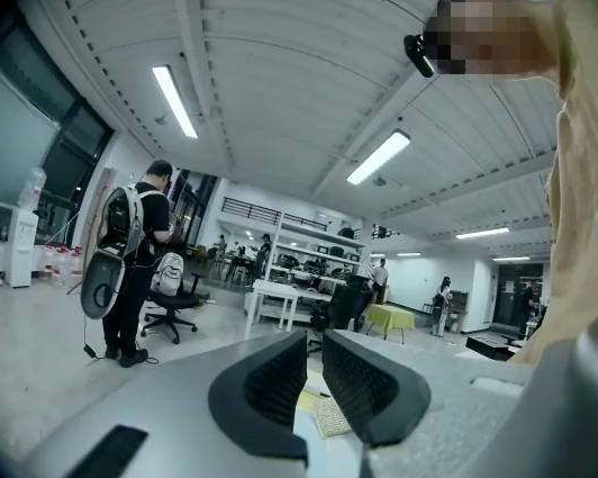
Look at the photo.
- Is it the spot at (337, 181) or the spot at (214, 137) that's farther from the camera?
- The spot at (337, 181).
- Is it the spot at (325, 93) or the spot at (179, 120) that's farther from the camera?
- The spot at (179, 120).
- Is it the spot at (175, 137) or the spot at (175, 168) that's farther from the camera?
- The spot at (175, 168).
